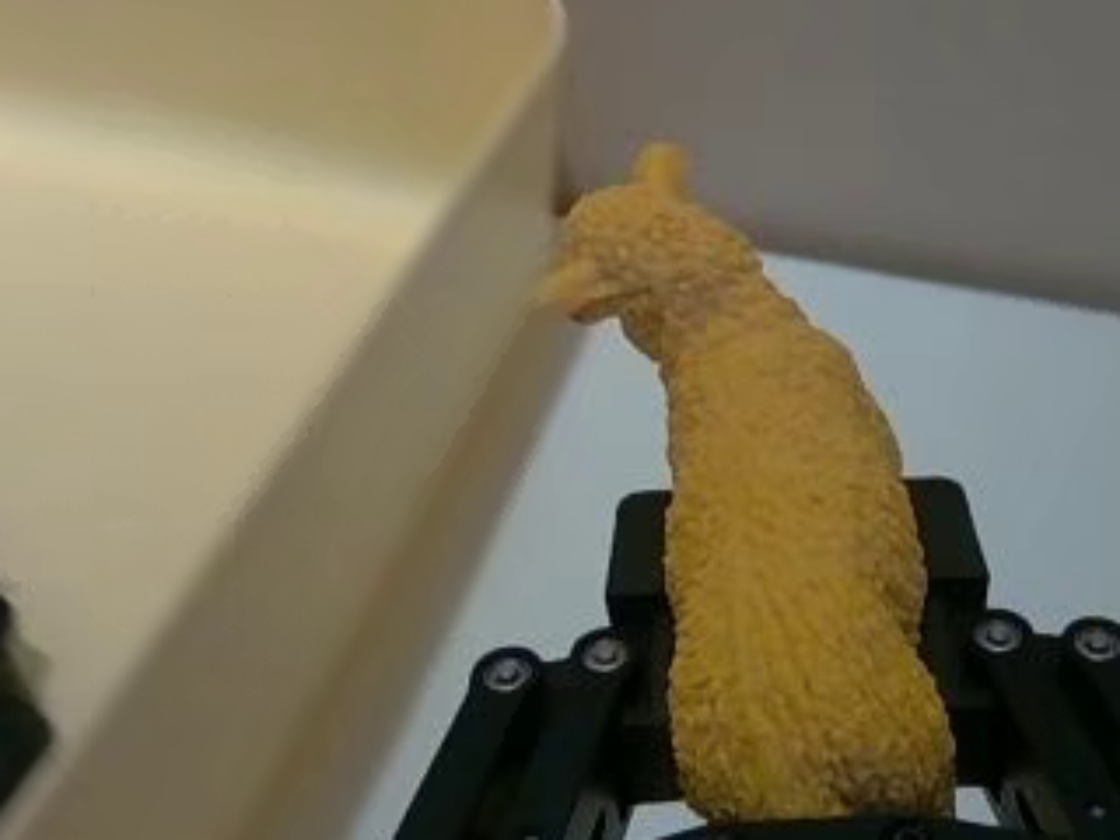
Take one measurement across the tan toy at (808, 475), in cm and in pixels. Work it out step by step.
Physical span ≈ 2.7 cm
Edge pixels: (669, 516), (898, 449)
Span in the image = sqrt((898 - 669)^2 + (516 - 449)^2) = 239 px
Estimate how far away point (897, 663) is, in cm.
13.9
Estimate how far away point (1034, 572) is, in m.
0.30
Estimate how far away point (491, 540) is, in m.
0.29
